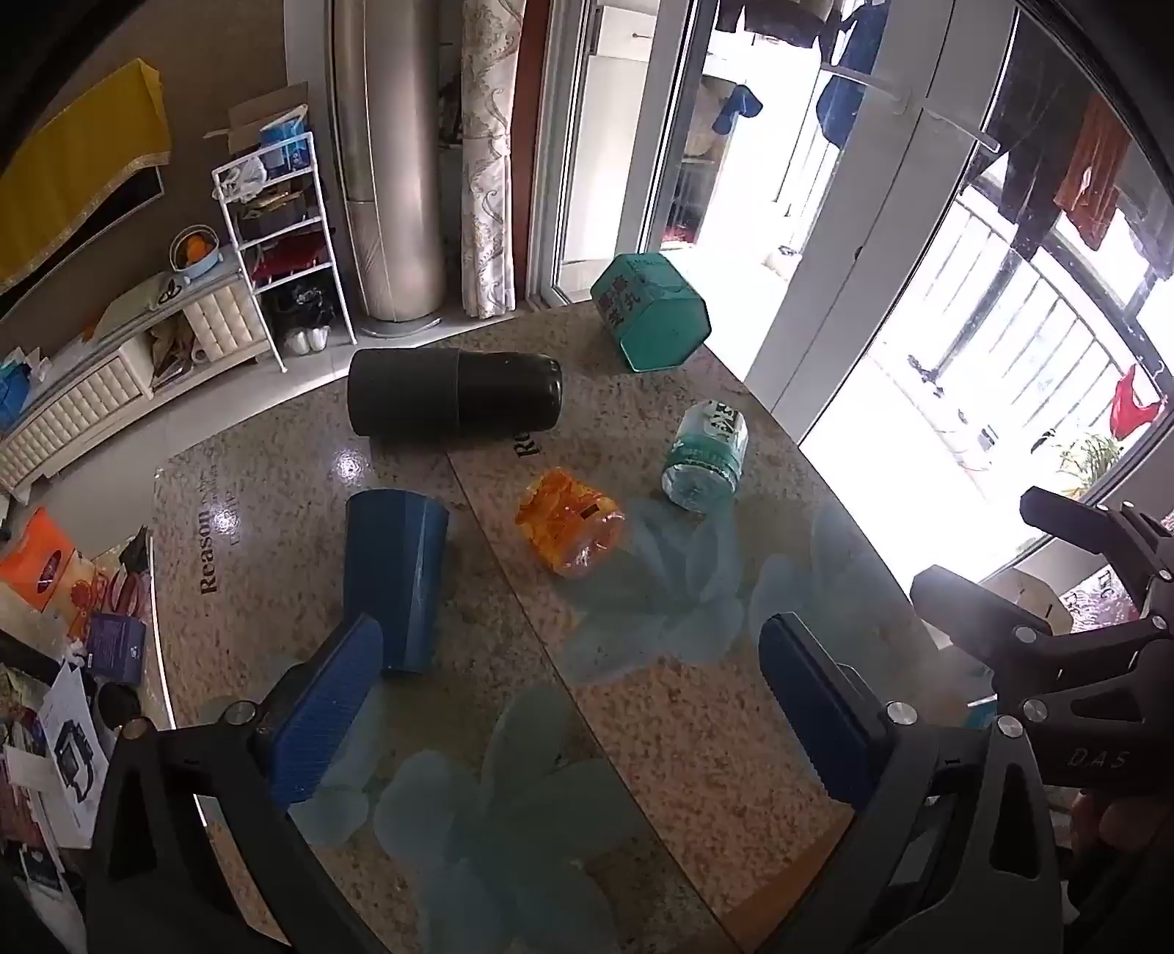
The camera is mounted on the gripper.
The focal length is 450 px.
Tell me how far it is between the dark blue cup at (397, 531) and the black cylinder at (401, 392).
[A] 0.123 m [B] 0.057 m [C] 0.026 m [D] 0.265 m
A
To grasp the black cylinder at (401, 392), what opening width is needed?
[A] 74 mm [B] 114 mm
A
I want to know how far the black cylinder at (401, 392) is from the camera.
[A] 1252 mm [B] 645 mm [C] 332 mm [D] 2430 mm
C
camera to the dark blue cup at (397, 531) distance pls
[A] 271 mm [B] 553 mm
A
